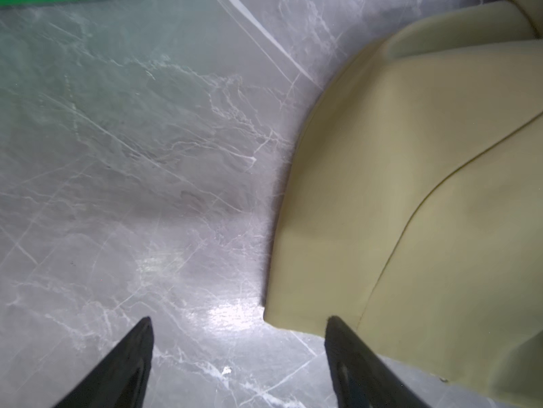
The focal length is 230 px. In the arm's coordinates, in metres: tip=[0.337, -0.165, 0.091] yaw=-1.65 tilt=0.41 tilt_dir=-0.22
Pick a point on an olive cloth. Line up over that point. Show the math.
Olive cloth: pixel (424, 238)
Where the gripper would land: (232, 267)
Gap right in the image ≈ 0.128 m
Gap up in the image ≈ 0.023 m
Image right, in the arm's axes = (cos(yaw), sin(yaw)) = (cos(-1.65), sin(-1.65)) = (-0.079, -0.997)
Image up, in the arm's axes = (-sin(yaw), cos(yaw)) = (0.997, -0.079)
Move = gap right × image right + gap up × image up = 0.128 × (-0.079, -0.997) + 0.023 × (0.997, -0.079) = (0.013, -0.129) m
Target = tip + move = (0.337, -0.165) + (0.013, -0.129) = (0.350, -0.294) m
Distance to move = √(0.013² + (-0.129)²) = 0.130 m
Lined up to begin with (within 0.02 m)? 0.130 ≥ 0.02, so no
